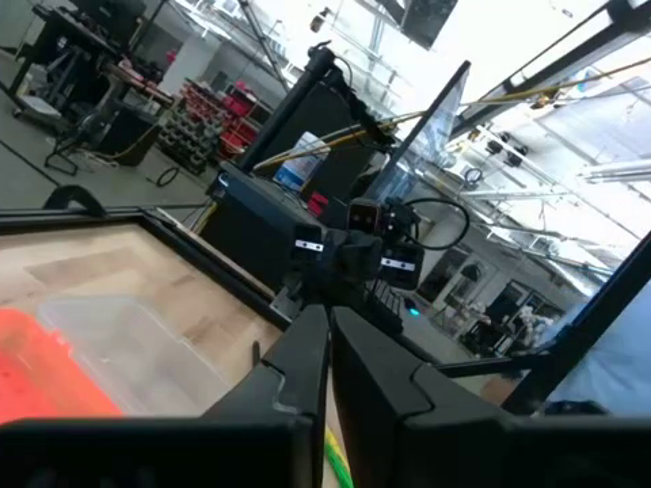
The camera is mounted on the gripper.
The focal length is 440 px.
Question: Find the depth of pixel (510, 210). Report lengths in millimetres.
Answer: 4761 millimetres

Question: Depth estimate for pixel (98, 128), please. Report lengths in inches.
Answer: 141.6 inches

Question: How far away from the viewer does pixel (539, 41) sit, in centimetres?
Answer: 332.7 centimetres

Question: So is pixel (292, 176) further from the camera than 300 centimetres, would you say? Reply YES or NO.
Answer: NO

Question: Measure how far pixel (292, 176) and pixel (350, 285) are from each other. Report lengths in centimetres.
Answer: 81.4 centimetres

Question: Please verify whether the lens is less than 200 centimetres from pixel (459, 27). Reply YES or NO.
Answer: NO

